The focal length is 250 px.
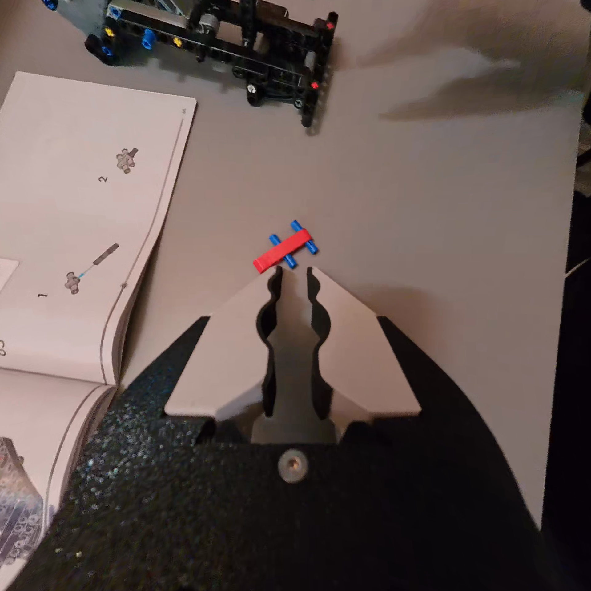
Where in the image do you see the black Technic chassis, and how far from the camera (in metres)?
(223, 48), 0.151 metres

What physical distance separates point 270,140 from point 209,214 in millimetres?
67

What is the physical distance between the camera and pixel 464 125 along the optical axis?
17.6 centimetres

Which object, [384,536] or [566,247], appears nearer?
[384,536]

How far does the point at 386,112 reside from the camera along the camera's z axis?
0.580 feet

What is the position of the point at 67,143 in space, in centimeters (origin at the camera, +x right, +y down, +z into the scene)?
(-15.1, -10.0, 16.4)

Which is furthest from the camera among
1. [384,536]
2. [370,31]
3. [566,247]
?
[370,31]

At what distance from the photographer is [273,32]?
0.163 meters

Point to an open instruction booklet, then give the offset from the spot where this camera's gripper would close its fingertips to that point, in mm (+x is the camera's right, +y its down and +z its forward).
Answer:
[83,207], offset (-133, -40, 3)

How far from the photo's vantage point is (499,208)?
0.166 metres

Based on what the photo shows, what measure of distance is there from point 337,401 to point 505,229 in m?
0.174

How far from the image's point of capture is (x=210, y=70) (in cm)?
17.9

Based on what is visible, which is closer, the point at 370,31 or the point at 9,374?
the point at 9,374

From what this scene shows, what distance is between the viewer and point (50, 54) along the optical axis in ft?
0.580

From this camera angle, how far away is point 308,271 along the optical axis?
132mm

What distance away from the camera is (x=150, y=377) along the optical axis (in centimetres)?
7.2

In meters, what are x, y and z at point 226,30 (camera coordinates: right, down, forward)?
(-0.051, -0.197, 0.185)

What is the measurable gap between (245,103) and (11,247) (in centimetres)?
17.2

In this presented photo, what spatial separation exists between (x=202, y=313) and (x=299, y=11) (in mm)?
239
